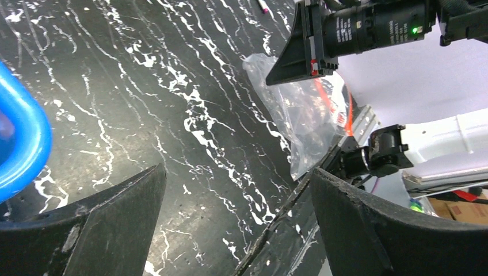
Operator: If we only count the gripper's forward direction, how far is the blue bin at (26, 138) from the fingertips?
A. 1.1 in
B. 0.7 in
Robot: B.
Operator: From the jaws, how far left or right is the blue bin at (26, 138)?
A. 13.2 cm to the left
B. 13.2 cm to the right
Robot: A.
